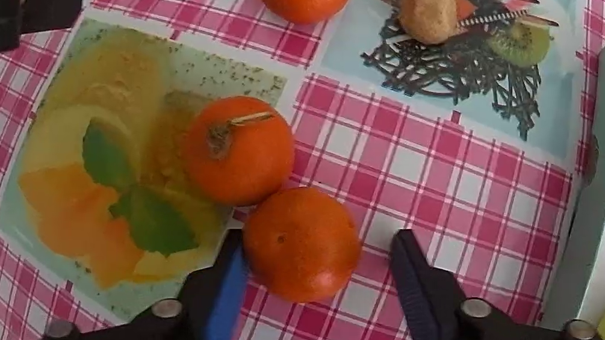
Physically speaking, which is wider, the small brown fruit at (427, 8) or the orange at (303, 245)?
A) the small brown fruit B) the orange
Answer: B
In the wrist camera image, does the small brown fruit at (427, 8) need to be moved right or left to be at the orange at (303, 245)?
A) right B) left
Answer: B
In the image, to move the orange at (303, 245) to the small brown fruit at (427, 8), is the direction down or up?
A) down B) up
Answer: B
